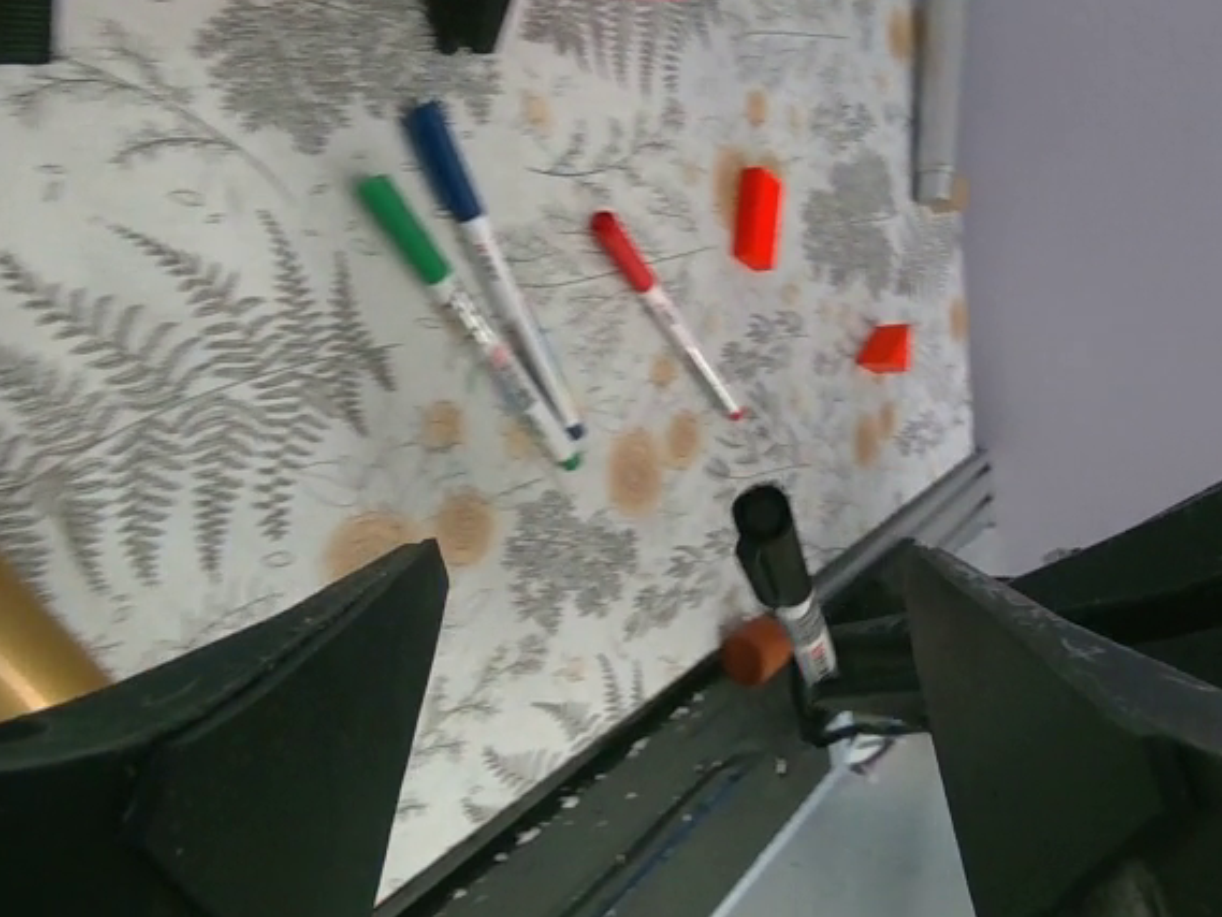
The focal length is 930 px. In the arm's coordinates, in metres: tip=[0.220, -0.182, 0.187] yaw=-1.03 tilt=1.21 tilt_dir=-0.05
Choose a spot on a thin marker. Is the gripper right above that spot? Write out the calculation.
Thin marker: at (428, 129)
Spot straight below the gripper: (136, 520)
Gap right in the image ≈ 0.089 m
Gap up in the image ≈ 0.131 m
Image right, in the arm's axes = (cos(yaw), sin(yaw)) = (cos(-1.03), sin(-1.03)) = (0.515, -0.857)
Image up, in the arm's axes = (-sin(yaw), cos(yaw)) = (0.857, 0.515)
Move = gap right · image right + gap up · image up = 0.089 · (0.515, -0.857) + 0.131 · (0.857, 0.515) = (0.158, -0.009) m
New position = tip + move = (0.220, -0.182) + (0.158, -0.009) = (0.378, -0.191) m
Distance to move = √(0.158² + (-0.009)²) = 0.158 m
Lined up (within 0.02 m)? 0.158 ≥ 0.02, so no
